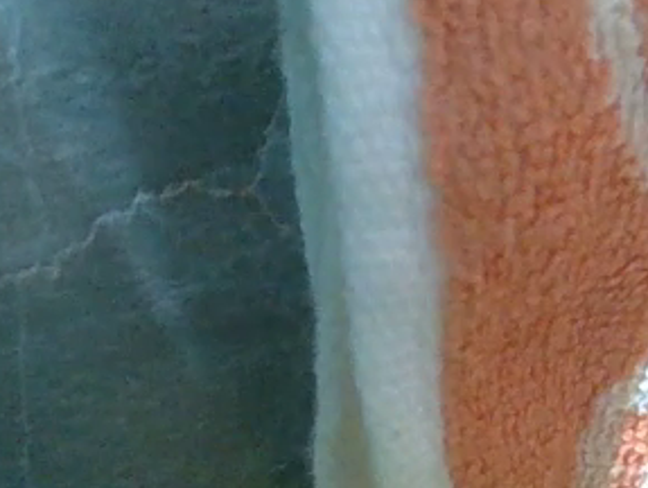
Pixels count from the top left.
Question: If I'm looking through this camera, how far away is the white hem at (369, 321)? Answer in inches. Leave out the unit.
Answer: 2.8

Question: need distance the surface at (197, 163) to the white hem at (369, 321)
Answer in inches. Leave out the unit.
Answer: 0.9

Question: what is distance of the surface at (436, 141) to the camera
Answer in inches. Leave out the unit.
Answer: 2.6

